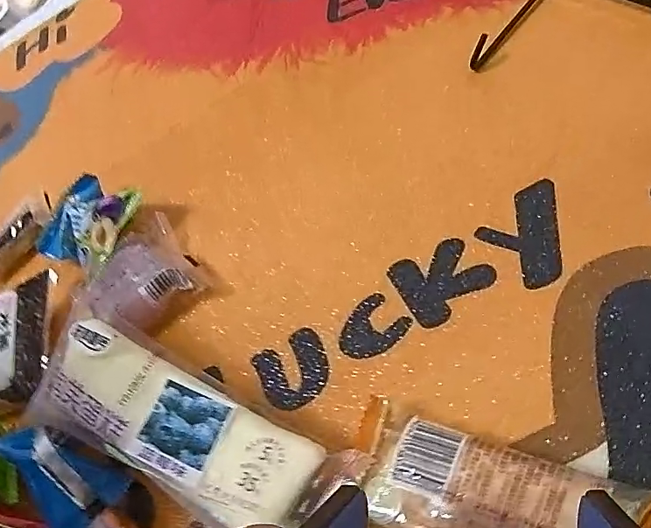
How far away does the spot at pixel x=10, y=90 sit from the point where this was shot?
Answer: roughly 0.449 meters
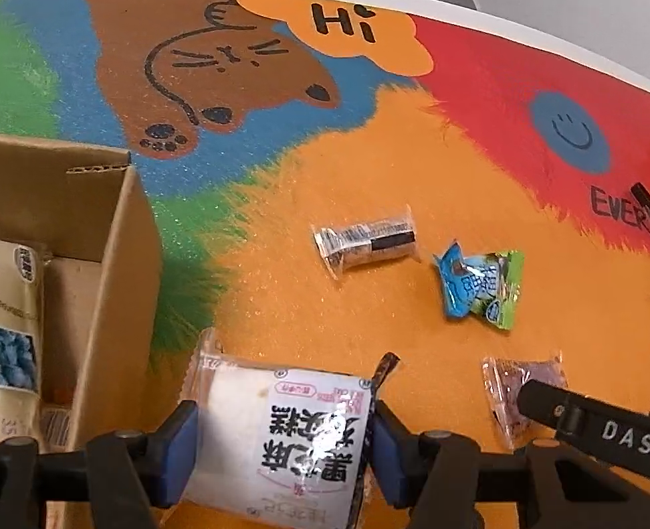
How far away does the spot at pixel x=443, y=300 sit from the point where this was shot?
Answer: roughly 0.281 meters
